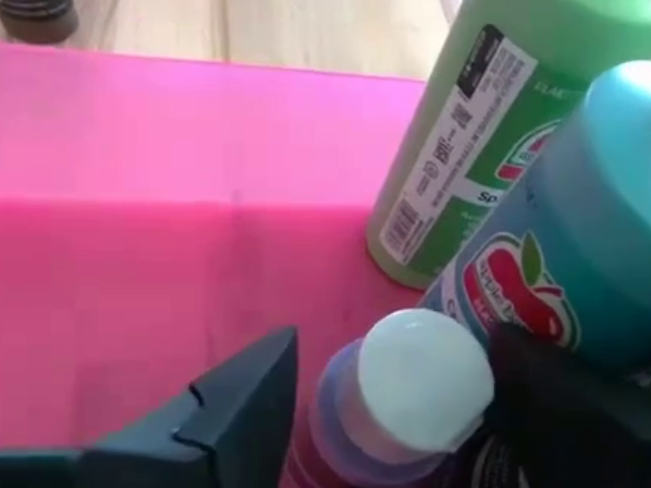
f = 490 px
Question: In the frame, are the gripper jaws left or right of the pink tray near <62, 256>?
Answer: right

Question: Camera directions only: what left/right, up/down and forward/back move takes the pink tray near <62, 256> to the teal bottle near <632, 225>? Give it in cm.
Answer: right 15.9; up 0.3; back 11.0

